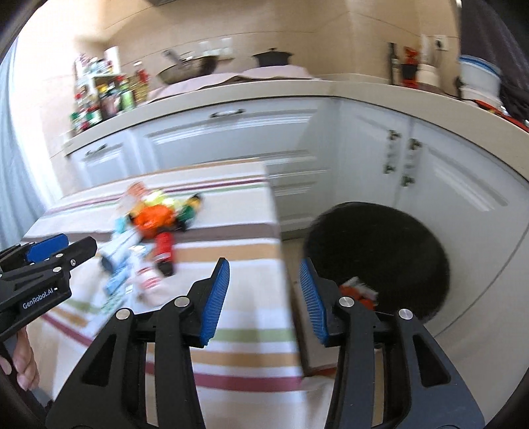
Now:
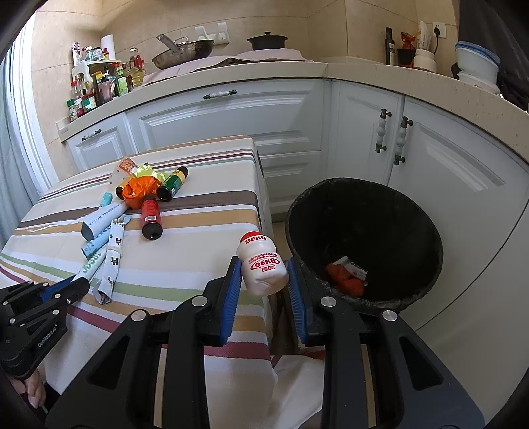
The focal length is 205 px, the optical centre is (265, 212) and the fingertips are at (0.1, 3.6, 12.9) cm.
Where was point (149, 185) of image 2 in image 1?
[163, 214]
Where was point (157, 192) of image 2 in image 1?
[172, 222]
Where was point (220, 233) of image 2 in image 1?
[240, 269]
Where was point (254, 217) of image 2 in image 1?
[274, 251]
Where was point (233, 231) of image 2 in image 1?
[255, 268]
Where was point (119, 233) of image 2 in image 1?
[137, 266]
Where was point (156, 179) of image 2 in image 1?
[169, 208]
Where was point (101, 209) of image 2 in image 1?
[117, 238]
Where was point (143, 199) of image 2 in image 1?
[158, 230]
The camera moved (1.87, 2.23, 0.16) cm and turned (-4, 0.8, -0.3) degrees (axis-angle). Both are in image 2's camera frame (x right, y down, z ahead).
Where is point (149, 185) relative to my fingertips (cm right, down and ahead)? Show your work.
Same point in image 1: (163, 214)
Lens distortion: too large to triangulate
Depth by eye ≈ 24.0 cm
Right of the camera ≈ -15.5 cm
Down from the camera ≈ -3.7 cm
From the fingertips = (right, down, depth) − fingertips = (-15.5, -3.7, 24.0) − (0.1, 3.6, 12.9) = (-15.6, -7.3, 11.1) cm
Would closing now pinch that exact spot? no
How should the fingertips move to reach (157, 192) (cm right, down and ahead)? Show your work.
Same point in image 1: (172, 222)
Lens distortion: too large to triangulate
Depth by eye ≈ 24.1 cm
Right of the camera ≈ -14.1 cm
Down from the camera ≈ -2.7 cm
From the fingertips = (right, down, depth) − fingertips = (-14.1, -2.7, 24.1) − (0.1, 3.6, 12.9) = (-14.2, -6.3, 11.2) cm
Would closing now pinch that exact spot? no
